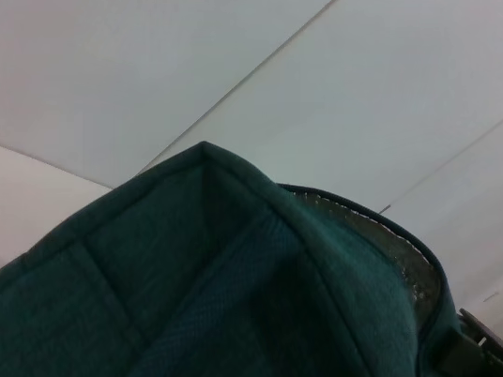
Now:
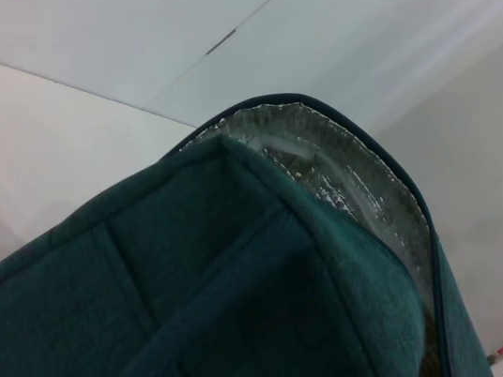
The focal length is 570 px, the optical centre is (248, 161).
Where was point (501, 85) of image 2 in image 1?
out of view
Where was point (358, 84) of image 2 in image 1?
[502, 252]
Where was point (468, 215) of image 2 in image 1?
out of view
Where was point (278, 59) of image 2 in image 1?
[422, 229]
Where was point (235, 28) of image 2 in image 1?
[386, 206]
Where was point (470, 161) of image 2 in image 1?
out of view
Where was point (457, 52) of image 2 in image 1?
out of view
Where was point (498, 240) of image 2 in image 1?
out of view
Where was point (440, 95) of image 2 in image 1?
out of view
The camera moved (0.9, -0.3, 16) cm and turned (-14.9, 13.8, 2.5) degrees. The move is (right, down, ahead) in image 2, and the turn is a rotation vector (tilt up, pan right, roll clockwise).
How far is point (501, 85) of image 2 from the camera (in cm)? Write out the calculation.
In image 1: out of view, so can't triangulate
Depth ~ 150.6 cm
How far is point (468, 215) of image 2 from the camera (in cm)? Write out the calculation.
In image 1: out of view, so can't triangulate
Depth ~ 154.9 cm
